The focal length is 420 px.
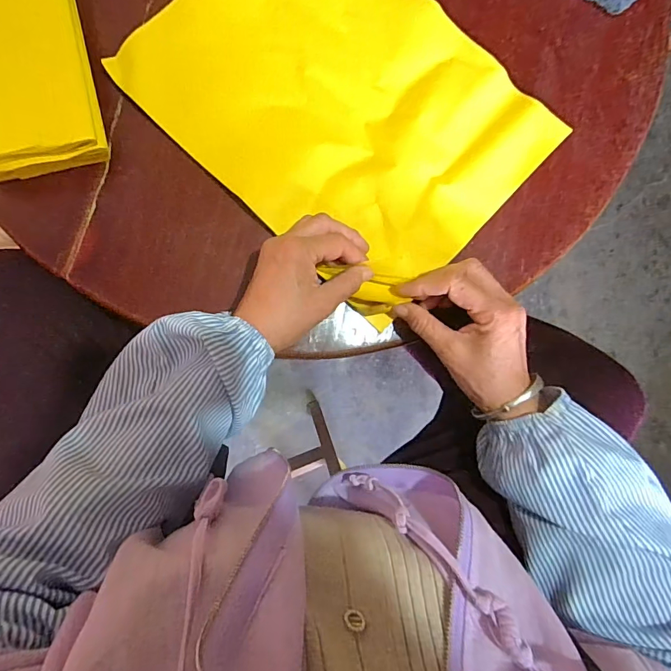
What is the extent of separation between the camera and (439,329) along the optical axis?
371 mm

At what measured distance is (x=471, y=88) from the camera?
407 mm

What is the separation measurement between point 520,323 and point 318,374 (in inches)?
23.65

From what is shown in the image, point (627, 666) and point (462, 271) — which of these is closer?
point (627, 666)

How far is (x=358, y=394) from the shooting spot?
927mm

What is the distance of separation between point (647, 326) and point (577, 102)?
782 mm

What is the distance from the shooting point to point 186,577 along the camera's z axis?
0.20 m

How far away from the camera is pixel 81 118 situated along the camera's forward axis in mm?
332

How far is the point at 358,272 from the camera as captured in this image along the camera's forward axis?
0.36 metres

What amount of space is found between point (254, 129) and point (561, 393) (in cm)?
35.4

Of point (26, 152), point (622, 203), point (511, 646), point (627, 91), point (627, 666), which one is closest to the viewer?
point (511, 646)

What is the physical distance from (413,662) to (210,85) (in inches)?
17.88

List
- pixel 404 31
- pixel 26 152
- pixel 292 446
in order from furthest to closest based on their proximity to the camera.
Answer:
pixel 292 446 → pixel 404 31 → pixel 26 152

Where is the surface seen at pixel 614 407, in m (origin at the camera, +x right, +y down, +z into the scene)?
(0.270, 0.069, 0.450)

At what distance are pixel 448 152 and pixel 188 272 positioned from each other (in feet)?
0.89

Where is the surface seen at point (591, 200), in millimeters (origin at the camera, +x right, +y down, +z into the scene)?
(251, -137, 445)

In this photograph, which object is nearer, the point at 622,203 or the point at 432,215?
the point at 432,215

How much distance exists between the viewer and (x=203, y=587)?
199 mm

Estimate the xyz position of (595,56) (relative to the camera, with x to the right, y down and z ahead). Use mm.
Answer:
(254, -278, 438)

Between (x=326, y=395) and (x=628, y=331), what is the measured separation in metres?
0.70

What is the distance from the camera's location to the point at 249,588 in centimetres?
20.4

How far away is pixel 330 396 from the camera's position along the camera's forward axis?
0.92 meters
